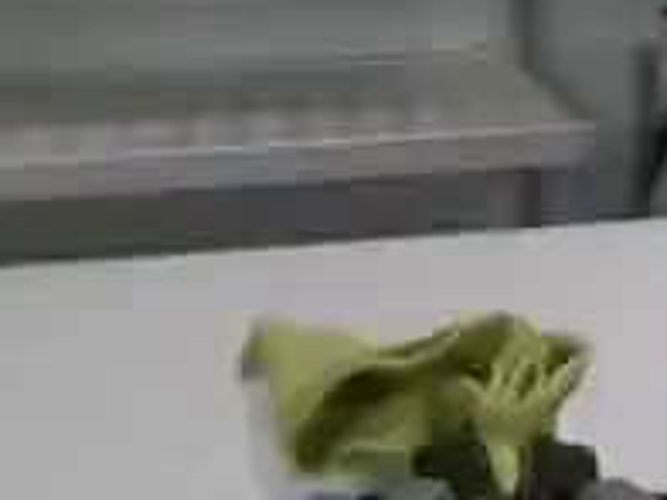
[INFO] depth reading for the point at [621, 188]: 105.8 centimeters.
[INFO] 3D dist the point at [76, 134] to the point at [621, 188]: 56.1 centimeters.
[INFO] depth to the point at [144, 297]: 61.3 centimeters.
